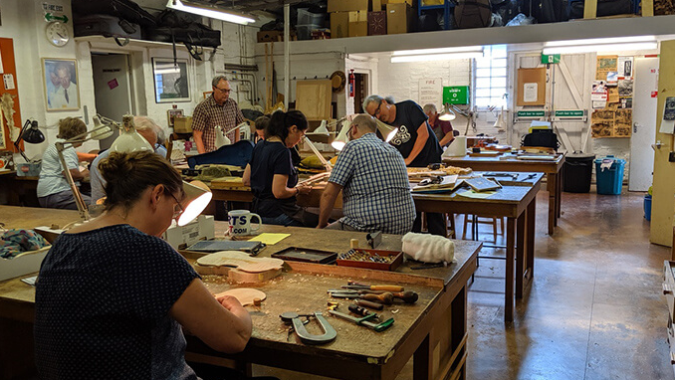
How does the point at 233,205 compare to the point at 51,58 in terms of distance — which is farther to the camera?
the point at 51,58

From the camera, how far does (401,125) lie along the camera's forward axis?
239 inches

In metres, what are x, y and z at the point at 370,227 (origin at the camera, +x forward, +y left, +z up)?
(3.87, -0.22, -0.24)

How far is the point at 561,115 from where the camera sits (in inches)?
434

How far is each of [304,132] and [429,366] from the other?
260 cm

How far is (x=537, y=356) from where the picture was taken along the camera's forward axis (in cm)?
379

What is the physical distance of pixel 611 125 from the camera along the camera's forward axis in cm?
1070

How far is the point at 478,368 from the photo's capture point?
365 cm

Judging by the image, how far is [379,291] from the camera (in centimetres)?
229

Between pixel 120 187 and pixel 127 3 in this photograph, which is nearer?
pixel 120 187

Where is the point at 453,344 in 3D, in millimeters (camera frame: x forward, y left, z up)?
(2794, -545, -728)

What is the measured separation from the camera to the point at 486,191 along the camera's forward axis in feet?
15.2

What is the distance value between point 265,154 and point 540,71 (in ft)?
26.5

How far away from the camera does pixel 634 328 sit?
13.7 feet

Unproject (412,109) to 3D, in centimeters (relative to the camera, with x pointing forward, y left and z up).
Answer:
(611, -77, 82)

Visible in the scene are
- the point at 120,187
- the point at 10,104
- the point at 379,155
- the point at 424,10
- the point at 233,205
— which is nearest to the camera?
the point at 120,187

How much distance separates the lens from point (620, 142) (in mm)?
10832

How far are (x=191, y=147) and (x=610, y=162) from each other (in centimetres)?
680

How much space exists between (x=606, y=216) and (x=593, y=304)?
3.93 metres

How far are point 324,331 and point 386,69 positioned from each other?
35.4 ft

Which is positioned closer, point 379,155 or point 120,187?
point 120,187

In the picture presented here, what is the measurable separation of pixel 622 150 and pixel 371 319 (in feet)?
33.6

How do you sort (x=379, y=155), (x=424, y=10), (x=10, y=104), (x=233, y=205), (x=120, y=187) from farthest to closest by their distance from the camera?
(x=424, y=10)
(x=10, y=104)
(x=233, y=205)
(x=379, y=155)
(x=120, y=187)
